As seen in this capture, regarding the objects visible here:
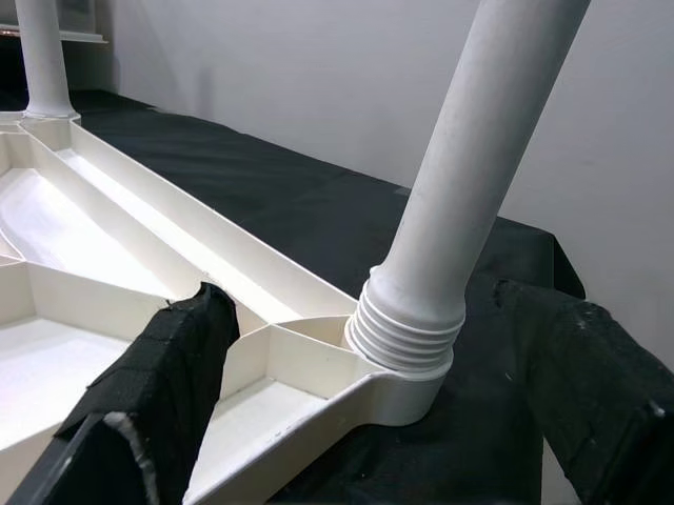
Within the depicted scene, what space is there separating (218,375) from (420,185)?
0.12m

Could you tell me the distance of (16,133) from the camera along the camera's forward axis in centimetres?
39.3

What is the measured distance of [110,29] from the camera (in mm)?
770

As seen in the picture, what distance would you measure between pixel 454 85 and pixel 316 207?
305 mm

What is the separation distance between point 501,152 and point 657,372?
112 mm

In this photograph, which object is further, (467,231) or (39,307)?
(39,307)

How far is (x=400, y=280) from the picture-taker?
18.9 cm

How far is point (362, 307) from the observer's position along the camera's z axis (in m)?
0.20

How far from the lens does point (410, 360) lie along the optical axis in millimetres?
191

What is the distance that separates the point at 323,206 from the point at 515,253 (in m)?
0.21

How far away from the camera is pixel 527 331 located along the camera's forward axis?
0.301ft

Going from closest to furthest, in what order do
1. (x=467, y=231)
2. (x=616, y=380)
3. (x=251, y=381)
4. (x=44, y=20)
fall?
(x=616, y=380), (x=467, y=231), (x=251, y=381), (x=44, y=20)

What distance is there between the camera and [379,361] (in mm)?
195

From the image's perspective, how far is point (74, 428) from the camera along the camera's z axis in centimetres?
5.8

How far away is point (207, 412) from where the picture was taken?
85mm

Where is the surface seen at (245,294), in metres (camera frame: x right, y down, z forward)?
(-0.061, 0.027, 0.280)

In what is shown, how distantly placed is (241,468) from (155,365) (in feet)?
0.29

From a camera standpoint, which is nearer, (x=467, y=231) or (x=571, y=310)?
(x=571, y=310)

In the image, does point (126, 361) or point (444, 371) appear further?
point (444, 371)

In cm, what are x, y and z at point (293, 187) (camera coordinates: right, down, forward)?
(-5.4, -7.5, 50.4)

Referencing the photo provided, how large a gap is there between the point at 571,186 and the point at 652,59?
0.506ft

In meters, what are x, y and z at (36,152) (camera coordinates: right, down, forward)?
(-0.275, -0.091, 0.386)

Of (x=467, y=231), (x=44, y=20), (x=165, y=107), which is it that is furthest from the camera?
(x=165, y=107)
